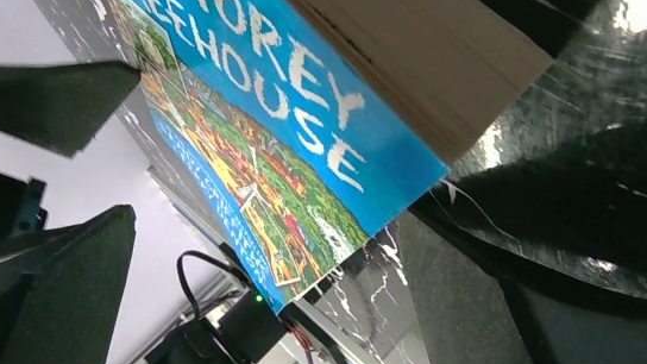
Aligning the TCP with the cover seen at 302,161 requires a shift to the right.
